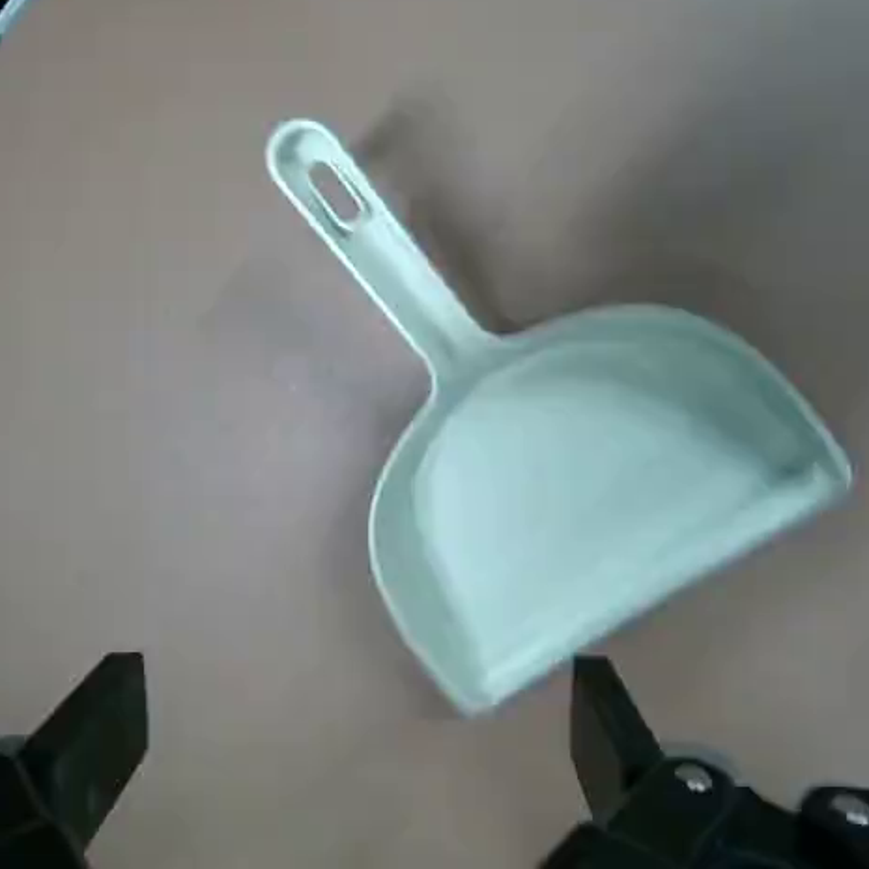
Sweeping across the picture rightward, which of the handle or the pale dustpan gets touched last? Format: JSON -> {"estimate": "the pale dustpan"}
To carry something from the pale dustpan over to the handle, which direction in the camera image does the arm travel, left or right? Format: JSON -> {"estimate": "left"}
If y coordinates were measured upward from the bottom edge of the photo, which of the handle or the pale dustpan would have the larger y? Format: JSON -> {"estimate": "the handle"}
